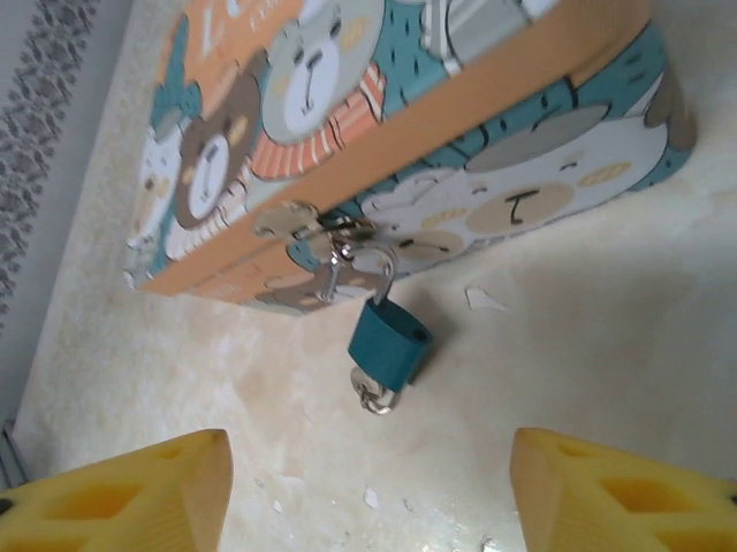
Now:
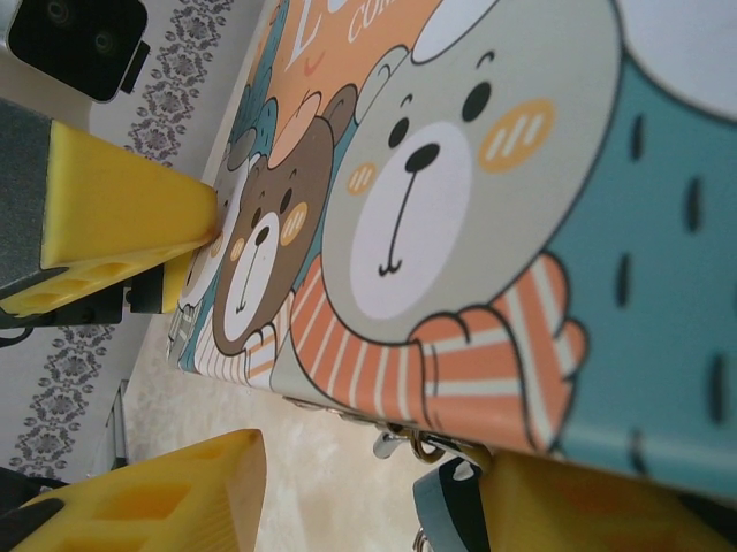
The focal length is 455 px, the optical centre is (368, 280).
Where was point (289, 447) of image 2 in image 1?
[220, 356]
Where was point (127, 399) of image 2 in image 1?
[18, 433]
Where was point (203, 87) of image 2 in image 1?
[69, 109]
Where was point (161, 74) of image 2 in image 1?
[20, 95]
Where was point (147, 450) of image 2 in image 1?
[59, 452]
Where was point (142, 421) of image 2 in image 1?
[46, 437]
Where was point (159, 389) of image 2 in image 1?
[64, 397]
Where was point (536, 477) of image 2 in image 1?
on the gripper
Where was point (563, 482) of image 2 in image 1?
on the gripper
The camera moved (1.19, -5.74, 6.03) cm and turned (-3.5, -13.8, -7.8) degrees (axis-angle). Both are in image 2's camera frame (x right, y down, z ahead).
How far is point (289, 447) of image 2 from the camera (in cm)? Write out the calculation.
In image 1: (220, 356)
Lens distortion: small
With the camera's turn undone = (220, 356) rotated by (3.5, 13.8, 7.8) degrees = (328, 312)
Disparity in y = 312 − 447 = -135 px
Pixels from centre = 312 − 280 = 32 px
Depth = (focal length × move down − pixels from centre × move ahead) ÷ disparity = (455 × (-5.74) − 32 × 6.03) ÷ (-135) = (-2611.7 − 192.96) ÷ (-135) = -2804.66 ÷ (-135) = 20.8 cm
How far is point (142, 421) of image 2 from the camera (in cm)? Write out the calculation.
In image 1: (46, 437)
Lens distortion: small
With the camera's turn undone = (46, 437) rotated by (3.5, 13.8, 7.8) degrees = (179, 357)
Disparity in y = 357 − 421 = -64 px
Pixels from centre = 357 − 280 = 77 px
Depth = (focal length × move down − pixels from centre × move ahead) ÷ disparity = (455 × (-5.74) − 77 × 6.03) ÷ (-64) = (-2611.7 − 464.31) ÷ (-64) = -3076.01 ÷ (-64) = 48.1 cm
